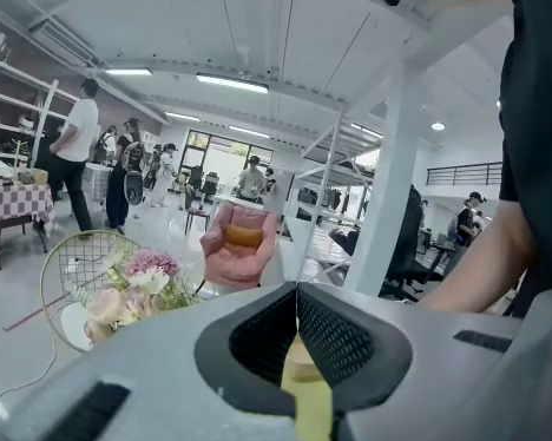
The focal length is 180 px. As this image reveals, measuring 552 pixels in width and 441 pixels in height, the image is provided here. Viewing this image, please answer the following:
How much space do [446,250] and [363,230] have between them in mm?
782

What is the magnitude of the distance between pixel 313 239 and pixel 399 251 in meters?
1.056

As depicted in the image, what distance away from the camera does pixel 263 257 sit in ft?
5.143

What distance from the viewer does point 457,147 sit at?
489.4 centimetres

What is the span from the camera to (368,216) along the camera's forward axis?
4.697 feet

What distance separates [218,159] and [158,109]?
252.0 centimetres

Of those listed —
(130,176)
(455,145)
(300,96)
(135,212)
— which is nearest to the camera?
(130,176)

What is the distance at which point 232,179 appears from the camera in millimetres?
4973

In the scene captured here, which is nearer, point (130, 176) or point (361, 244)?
point (361, 244)

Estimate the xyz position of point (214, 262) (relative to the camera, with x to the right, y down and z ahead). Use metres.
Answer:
(-0.517, 0.355, 1.476)

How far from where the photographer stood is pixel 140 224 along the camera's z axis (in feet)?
9.192

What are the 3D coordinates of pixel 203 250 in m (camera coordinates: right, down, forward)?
(-0.600, 0.256, 1.454)

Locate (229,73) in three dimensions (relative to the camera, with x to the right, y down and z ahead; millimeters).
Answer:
(-881, -2500, 2450)

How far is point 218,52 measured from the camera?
1967 mm

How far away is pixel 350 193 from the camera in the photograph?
5522 mm

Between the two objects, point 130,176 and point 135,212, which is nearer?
point 130,176

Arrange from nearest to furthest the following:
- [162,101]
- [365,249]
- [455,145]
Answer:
[365,249] < [162,101] < [455,145]

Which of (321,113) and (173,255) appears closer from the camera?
(173,255)

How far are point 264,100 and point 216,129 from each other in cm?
194.8

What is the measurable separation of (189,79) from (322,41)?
3000 mm

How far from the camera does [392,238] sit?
1315 mm

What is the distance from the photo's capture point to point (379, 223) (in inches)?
50.88

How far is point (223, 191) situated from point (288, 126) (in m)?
2.600
